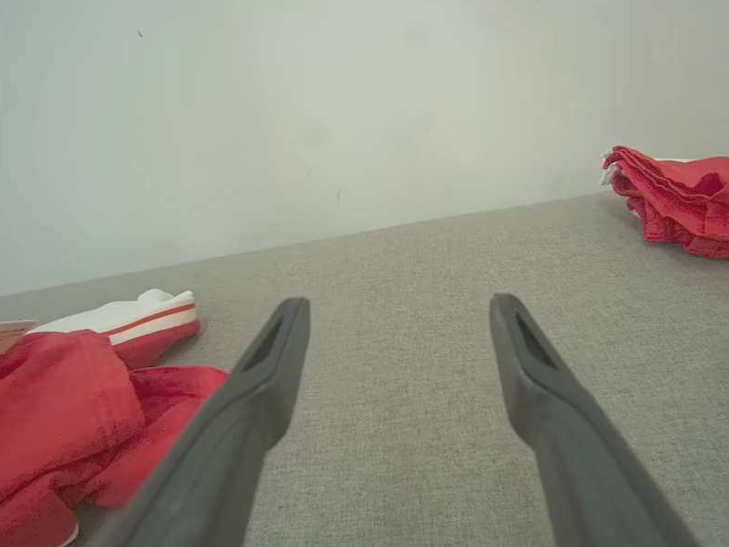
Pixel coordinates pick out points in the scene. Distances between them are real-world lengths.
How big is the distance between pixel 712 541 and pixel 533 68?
1.727 feet

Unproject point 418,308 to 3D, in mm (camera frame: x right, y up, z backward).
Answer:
(38, -24, -312)

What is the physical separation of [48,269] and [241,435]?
0.82 metres

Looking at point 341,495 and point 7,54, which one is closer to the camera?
point 341,495

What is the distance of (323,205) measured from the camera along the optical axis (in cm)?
64.6

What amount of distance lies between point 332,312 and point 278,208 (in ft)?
1.17

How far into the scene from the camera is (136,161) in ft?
2.15

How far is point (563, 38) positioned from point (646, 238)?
32.3 cm

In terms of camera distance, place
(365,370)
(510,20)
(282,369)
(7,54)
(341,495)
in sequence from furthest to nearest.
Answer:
1. (7,54)
2. (510,20)
3. (365,370)
4. (341,495)
5. (282,369)

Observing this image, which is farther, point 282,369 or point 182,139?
point 182,139

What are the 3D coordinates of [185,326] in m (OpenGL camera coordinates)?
(-0.125, -0.037, -0.332)

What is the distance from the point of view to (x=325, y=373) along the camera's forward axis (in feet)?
0.91

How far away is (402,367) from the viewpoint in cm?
26.5

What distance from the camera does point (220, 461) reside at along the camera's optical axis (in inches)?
2.79

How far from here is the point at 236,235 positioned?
0.68 m

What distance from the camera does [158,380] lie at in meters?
0.26

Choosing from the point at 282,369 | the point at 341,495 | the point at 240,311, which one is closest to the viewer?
the point at 282,369

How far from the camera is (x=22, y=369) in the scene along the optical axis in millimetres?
254

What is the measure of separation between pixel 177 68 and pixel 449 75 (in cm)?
33.6

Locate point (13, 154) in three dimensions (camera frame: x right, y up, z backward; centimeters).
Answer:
(-48.4, 16.4, -67.5)

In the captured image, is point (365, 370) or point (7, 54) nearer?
point (365, 370)

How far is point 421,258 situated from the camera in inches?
14.91

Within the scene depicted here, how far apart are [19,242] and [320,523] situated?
752 mm
